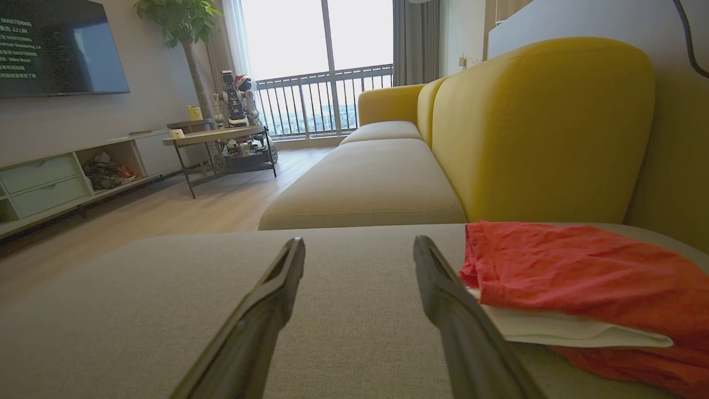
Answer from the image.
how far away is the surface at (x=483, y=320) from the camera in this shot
0.07 meters.
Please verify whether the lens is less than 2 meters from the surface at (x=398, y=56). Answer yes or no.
No.
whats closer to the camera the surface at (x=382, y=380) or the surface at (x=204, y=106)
The surface at (x=382, y=380).
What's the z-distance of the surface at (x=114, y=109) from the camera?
2.33 meters.
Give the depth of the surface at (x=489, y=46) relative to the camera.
1.55 meters.
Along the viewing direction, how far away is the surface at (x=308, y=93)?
3.95 meters.
